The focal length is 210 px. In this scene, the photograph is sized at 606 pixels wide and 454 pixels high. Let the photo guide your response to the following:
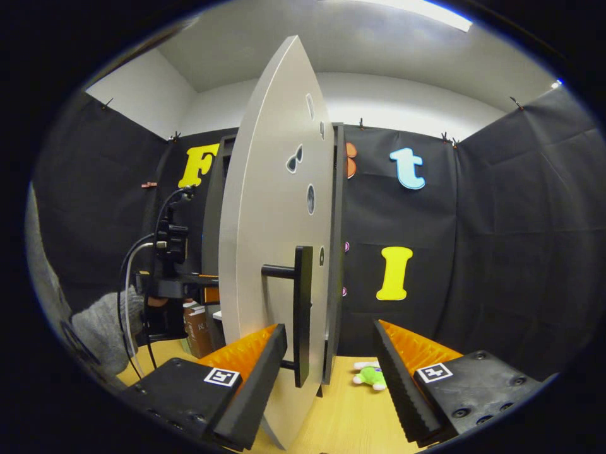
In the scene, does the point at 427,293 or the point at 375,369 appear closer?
the point at 375,369

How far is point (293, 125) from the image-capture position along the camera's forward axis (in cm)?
21.1

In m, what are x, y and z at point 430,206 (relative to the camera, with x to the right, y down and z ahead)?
(0.599, -0.115, 0.810)

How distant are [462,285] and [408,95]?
1362 millimetres

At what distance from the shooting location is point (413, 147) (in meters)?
0.86

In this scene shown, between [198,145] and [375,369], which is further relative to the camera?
[198,145]

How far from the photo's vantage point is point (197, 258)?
2.728 feet

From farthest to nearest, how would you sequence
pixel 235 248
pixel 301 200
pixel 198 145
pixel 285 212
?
pixel 198 145
pixel 301 200
pixel 285 212
pixel 235 248

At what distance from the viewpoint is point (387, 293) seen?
2.638 feet

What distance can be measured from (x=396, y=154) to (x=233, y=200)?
96.8 centimetres

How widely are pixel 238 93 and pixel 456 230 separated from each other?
1.71 meters

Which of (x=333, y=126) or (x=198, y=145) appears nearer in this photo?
(x=333, y=126)

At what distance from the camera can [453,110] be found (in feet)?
2.88

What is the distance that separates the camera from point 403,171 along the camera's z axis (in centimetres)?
84.7

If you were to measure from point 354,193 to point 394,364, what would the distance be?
2.779 feet

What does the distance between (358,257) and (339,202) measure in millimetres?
487

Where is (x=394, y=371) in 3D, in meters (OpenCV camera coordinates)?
(0.043, 0.082, 0.068)

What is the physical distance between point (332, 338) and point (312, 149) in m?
0.44

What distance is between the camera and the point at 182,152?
0.93 metres

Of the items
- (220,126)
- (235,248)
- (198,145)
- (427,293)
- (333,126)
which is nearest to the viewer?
(235,248)

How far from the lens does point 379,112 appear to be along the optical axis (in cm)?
95.4

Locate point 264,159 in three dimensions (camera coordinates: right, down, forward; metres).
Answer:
(-0.034, -0.064, 0.159)

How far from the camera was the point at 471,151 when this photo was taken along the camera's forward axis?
68.7cm
